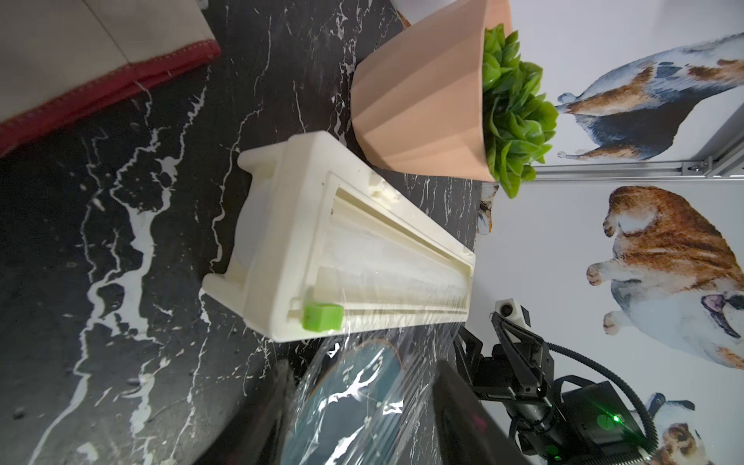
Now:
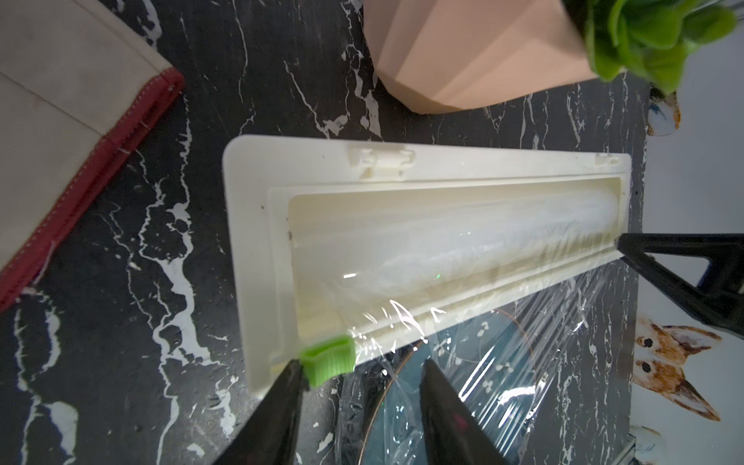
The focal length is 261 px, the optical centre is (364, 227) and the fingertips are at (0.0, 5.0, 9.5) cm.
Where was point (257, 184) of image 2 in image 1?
[324, 166]
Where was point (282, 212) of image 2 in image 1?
[332, 194]
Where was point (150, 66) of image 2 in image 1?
[201, 31]
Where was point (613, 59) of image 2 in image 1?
[498, 172]
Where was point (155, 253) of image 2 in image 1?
[128, 198]
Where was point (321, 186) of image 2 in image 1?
[353, 189]
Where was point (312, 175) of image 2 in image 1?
[350, 179]
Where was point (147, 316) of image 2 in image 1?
[90, 265]
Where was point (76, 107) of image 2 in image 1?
[119, 27]
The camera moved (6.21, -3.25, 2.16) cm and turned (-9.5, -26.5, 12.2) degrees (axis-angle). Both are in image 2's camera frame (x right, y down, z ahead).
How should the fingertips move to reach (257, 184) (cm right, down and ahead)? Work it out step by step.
Match in image 1: (324, 166)
Lens distortion: small
With the camera's turn undone = (324, 166) rotated by (9.5, 26.5, -12.2) degrees = (430, 113)
Disparity in x = 430 - 257 = 173 px
Pixels from centre = 430 - 364 = 66 px
Depth = (focal length × move right - pixels from centre × move ahead) / disparity = (261 × 6.21 - 66 × 2.16) / 173 = (1620.81 - 142.56) / 173 = 1478.25 / 173 = 8.5 cm
Right of the camera = (x - centre x) × depth / focal length = (257 - 364) × 8.5 / 261 = -3.5 cm
Down from the camera = (y - centre y) × depth / focal length = (184 - 227) × 8.5 / 261 = -1.4 cm
Offset = (right, down, depth) - fingertips = (-3.5, -1.4, 8.5) - (0.0, 5.0, 9.5) = (-3.5, -6.4, -1.0) cm
Is that point where the fingertips would close? no
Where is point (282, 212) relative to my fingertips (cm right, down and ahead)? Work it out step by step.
Match in image 1: (332, 194)
Lens distortion: small
With the camera's turn undone = (332, 194) rotated by (9.5, 26.5, -12.2) degrees = (445, 140)
Disparity in x = 445 - 282 = 163 px
Pixels from centre = 445 - 364 = 81 px
Depth = (focal length × move right - pixels from centre × move ahead) / disparity = (261 × 6.21 - 81 × 2.16) / 163 = (1620.81 - 174.96) / 163 = 1445.85 / 163 = 8.9 cm
Right of the camera = (x - centre x) × depth / focal length = (282 - 364) × 8.9 / 261 = -2.8 cm
Down from the camera = (y - centre y) × depth / focal length = (212 - 227) × 8.9 / 261 = -0.5 cm
Offset = (right, down, depth) - fingertips = (-2.8, -0.5, 8.9) - (0.0, 5.0, 9.5) = (-2.8, -5.5, -0.6) cm
Is that point where the fingertips would close? no
